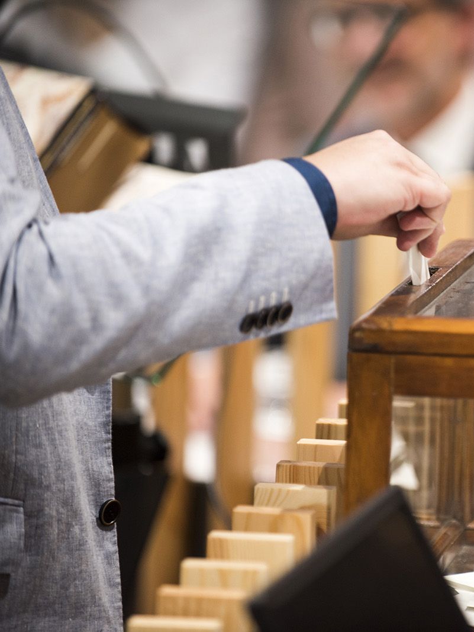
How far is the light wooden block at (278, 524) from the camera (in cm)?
243.0
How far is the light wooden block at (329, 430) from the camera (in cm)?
256.3
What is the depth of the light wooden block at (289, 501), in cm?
245.4
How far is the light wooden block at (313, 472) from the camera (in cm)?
248.3
